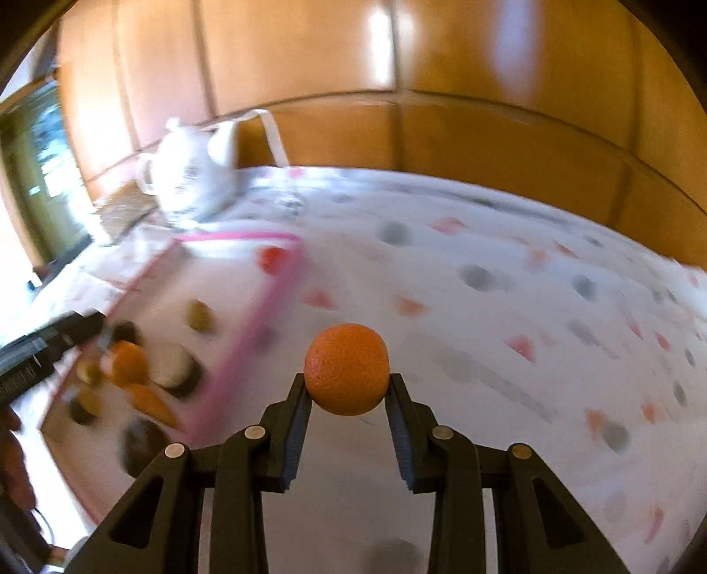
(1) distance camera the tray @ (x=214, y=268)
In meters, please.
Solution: about 0.280 m
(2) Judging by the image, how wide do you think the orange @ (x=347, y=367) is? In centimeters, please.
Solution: about 3.4 cm
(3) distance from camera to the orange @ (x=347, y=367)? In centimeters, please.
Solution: about 9.8 cm
